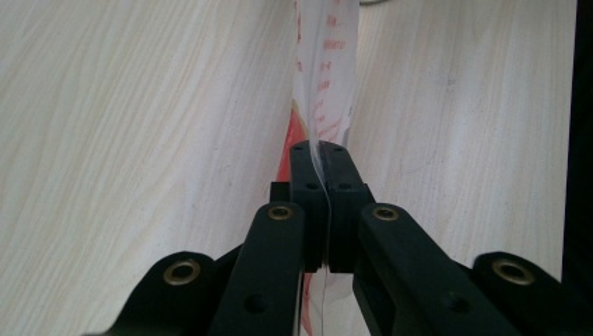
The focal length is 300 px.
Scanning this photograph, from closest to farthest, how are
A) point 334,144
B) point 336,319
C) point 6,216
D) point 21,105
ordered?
point 334,144 < point 336,319 < point 6,216 < point 21,105

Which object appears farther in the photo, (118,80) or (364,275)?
(118,80)

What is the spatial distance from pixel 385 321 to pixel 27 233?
0.808 feet

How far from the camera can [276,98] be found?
222mm

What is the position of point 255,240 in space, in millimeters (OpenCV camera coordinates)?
(-9, 16, 67)

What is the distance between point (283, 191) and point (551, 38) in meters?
0.246

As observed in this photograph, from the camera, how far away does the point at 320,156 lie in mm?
116

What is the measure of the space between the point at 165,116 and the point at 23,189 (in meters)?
0.113

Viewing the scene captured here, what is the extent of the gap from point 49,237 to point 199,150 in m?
0.115

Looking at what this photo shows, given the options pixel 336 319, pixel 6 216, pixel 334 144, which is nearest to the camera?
pixel 334 144

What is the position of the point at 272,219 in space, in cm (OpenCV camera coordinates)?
(-0.6, 1.2, 7.5)

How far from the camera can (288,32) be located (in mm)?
239

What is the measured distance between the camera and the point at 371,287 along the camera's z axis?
7.5cm

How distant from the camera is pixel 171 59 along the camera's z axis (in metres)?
0.240

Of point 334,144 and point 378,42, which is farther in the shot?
point 378,42

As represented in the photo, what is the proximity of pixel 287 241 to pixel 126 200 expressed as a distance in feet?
0.595

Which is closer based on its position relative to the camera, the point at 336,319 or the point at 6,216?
the point at 336,319

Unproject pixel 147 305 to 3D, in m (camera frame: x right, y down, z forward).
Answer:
(-0.026, 0.024, 0.052)

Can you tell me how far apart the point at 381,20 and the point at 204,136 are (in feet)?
0.530

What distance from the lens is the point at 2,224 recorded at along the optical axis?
0.209m

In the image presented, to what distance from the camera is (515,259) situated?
6.2cm

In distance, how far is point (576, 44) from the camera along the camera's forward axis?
0.234 meters

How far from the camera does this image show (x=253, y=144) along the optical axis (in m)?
0.212
